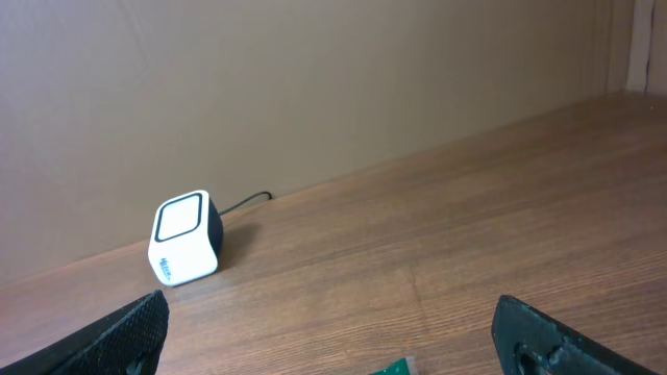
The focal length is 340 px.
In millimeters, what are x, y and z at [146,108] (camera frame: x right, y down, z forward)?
(-308, -129, 562)

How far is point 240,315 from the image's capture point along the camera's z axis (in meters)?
0.38

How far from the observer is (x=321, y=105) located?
1.884 feet

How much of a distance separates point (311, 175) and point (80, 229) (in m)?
0.46

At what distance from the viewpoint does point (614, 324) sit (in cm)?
24.6

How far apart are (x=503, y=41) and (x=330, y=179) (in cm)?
37.0

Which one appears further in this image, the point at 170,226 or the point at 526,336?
the point at 170,226

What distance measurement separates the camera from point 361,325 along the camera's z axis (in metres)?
0.32

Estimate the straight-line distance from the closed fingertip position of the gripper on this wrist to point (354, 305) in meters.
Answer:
0.26

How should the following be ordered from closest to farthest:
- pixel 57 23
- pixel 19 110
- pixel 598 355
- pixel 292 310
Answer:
1. pixel 598 355
2. pixel 292 310
3. pixel 57 23
4. pixel 19 110

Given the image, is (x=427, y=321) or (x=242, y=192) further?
(x=242, y=192)

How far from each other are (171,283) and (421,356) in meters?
0.36

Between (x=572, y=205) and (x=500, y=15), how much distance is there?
0.33m

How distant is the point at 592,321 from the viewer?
0.828ft

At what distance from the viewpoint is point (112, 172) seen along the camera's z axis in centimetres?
60.7

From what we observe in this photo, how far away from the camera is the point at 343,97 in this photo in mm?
570

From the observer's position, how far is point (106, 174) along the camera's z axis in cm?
60.8

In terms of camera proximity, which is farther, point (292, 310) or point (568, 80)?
point (568, 80)

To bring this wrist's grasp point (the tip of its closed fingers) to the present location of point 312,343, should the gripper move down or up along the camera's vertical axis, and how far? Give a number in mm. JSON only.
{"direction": "down", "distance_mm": 113}

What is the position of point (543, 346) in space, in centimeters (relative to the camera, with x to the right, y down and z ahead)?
(4.6, 3.5, 7.3)

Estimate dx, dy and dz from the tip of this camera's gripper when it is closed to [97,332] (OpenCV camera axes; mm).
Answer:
(-48, -5, -26)

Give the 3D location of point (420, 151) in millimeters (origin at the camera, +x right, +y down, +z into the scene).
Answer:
(165, -63, 619)

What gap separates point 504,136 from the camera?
0.56 metres

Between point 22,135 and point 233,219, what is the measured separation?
0.38 metres

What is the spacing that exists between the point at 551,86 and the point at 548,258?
1.302 ft

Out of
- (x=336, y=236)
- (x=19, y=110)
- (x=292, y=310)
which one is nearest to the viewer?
(x=292, y=310)

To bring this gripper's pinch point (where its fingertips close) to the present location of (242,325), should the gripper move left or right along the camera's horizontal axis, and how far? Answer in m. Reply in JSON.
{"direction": "left", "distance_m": 0.096}
